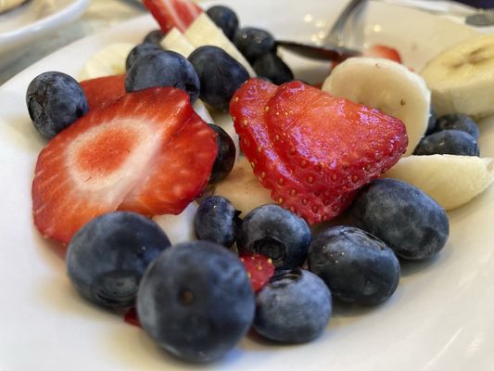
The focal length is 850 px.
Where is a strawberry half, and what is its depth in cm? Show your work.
Location: (114, 161)
Edge pixels: (32, 208), (192, 113)
Size in pixels = √((192 - 32)² + (208 - 113)²) = 186 px
True size ≈ 3.3 cm
Distance from the camera = focal length · true size / size in pixels = 850 · 3.3 / 186 = 15.1 cm
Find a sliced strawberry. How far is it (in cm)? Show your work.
Location: (313, 144)
Edge pixels: (230, 110), (384, 170)
Size in pixels = √((384 - 230)² + (170 - 110)²) = 165 px
True size ≈ 3.1 cm
Distance from the camera = focal length · true size / size in pixels = 850 · 3.1 / 165 = 16.0 cm
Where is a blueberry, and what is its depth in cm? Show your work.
Location: (196, 300)
Edge pixels: (190, 241), (202, 361)
Size in pixels = √((202 - 190)² + (361 - 241)²) = 121 px
True size ≈ 1.7 cm
Distance from the camera = focal length · true size / size in pixels = 850 · 1.7 / 121 = 11.9 cm
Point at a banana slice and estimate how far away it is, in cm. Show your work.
Location: (384, 91)
Edge pixels: (337, 65), (428, 116)
Size in pixels = √((428 - 337)² + (116 - 65)²) = 104 px
True size ≈ 2.3 cm
Distance from the camera = focal length · true size / size in pixels = 850 · 2.3 / 104 = 18.8 cm
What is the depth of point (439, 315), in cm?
13.7
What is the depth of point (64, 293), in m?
0.138
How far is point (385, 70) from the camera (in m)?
0.184
